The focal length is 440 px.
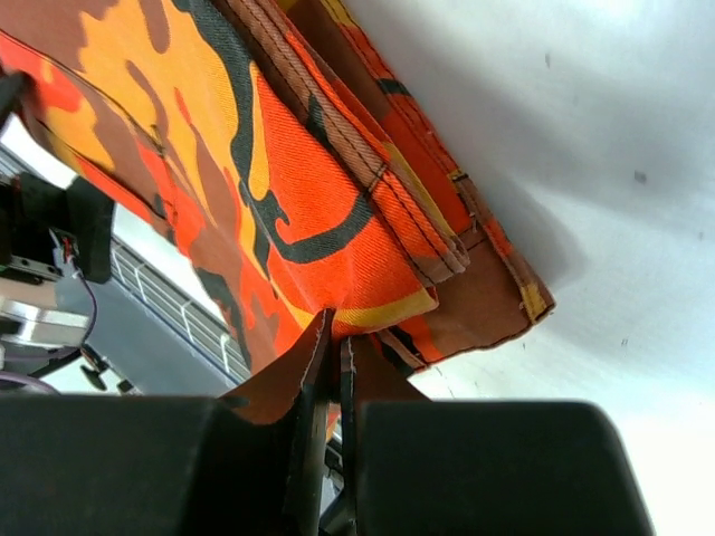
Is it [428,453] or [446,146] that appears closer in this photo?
[428,453]

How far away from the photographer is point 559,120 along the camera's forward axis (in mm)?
156

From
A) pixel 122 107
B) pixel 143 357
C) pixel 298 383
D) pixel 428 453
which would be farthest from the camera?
pixel 143 357

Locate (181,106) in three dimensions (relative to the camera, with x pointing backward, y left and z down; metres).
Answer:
(-0.204, 0.083, -0.079)

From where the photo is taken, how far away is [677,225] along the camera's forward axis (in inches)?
5.89

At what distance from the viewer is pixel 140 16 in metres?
0.187

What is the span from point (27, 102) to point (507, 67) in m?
0.327

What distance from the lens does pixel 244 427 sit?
0.137 feet

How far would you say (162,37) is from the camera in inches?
7.04

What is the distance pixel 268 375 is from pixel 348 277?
0.049m

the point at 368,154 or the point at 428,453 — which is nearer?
the point at 428,453

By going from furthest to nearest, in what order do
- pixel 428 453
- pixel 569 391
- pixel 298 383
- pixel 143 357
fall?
pixel 143 357 > pixel 569 391 > pixel 298 383 > pixel 428 453

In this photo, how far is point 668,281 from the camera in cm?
16.1

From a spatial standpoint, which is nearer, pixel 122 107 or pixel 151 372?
pixel 122 107

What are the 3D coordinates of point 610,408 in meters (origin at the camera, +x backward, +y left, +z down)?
(-0.206, -0.120, 0.063)

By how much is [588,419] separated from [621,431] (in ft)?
0.710

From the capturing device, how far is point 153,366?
0.763m

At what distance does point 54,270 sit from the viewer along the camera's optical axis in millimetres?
341

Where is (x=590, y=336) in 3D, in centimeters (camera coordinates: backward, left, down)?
(-19.3, -10.3, 2.8)

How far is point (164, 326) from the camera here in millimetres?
593

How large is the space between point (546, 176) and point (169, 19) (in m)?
0.157

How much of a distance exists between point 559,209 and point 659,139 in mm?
42

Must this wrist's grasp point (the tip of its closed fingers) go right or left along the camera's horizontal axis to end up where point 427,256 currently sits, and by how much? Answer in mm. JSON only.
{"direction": "right", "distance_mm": 26}

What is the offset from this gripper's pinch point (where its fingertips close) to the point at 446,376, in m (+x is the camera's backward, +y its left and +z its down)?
(-0.121, -0.061, 0.047)

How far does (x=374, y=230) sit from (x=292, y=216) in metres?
0.033

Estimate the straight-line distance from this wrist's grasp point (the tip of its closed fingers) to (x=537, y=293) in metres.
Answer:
0.078

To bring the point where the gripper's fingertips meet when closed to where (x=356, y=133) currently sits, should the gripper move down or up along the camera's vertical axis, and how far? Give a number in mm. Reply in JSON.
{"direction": "up", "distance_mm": 57}
